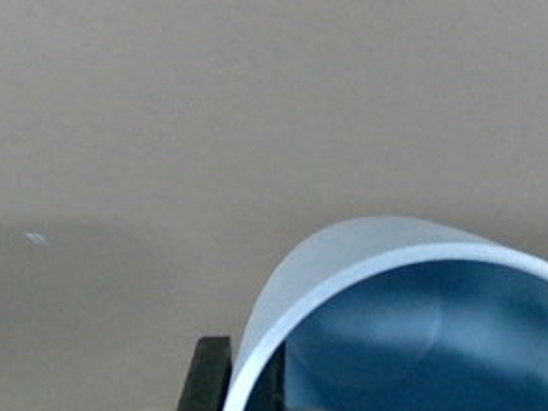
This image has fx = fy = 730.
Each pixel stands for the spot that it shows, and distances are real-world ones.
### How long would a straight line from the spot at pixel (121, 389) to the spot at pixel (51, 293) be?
about 6.5 cm

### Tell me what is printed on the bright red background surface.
The surface is greyish-beige, with no print visible.

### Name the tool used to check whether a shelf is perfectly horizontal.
A spirit level

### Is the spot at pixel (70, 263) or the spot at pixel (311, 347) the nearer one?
the spot at pixel (311, 347)

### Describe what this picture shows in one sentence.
A close-up of a rounded, cup-like object with a pale rim and a blue interior, beside a small dark piece, against a plain greyish-beige surface.

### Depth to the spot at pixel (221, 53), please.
about 37.4 cm

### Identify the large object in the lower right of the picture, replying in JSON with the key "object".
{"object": "cup-like container"}

